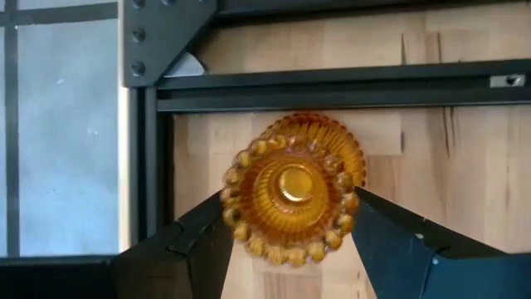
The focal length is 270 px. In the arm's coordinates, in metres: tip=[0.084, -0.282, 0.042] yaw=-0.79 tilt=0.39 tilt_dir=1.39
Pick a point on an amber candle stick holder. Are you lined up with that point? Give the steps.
Amber candle stick holder: pixel (292, 187)
Going straight down, the gripper lands at: (296, 195)
Error right in the picture ≈ 0.001 m
Error up in the picture ≈ 0.006 m
Picture right, in the arm's axes = (cos(yaw), sin(yaw)) = (cos(-0.79), sin(-0.79)) = (0.704, -0.710)
Picture up, in the arm's axes = (-sin(yaw), cos(yaw)) = (0.710, 0.704)
Move = error right × picture right + error up × picture up = 0.001 × (0.704, -0.710) + 0.006 × (0.710, 0.704) = (0.005, 0.004) m
Target = tip + move = (0.084, -0.282) + (0.005, 0.004) = (0.089, -0.278) m
Length of the move = √(0.005² + 0.004²) = 0.006 m
Lined up (within 0.02 m)? 0.006 < 0.02, so yes
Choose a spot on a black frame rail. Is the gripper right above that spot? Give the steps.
Black frame rail: pixel (333, 83)
Going straight down, the gripper lands at: (296, 195)
Error right in the picture ≈ 0.013 m
Error up in the picture ≈ 0.053 m
Picture right, in the arm's axes = (cos(yaw), sin(yaw)) = (cos(-0.79), sin(-0.79)) = (0.704, -0.710)
Picture up, in the arm's axes = (-sin(yaw), cos(yaw)) = (0.710, 0.704)
Move = error right × picture right + error up × picture up = 0.013 × (0.704, -0.710) + 0.053 × (0.710, 0.704) = (0.047, 0.028) m
Target = tip + move = (0.084, -0.282) + (0.047, 0.028) = (0.131, -0.254) m
Length of the move = √(0.047² + 0.028²) = 0.055 m
Lined up (within 0.02 m)? 0.055 ≥ 0.02, so no
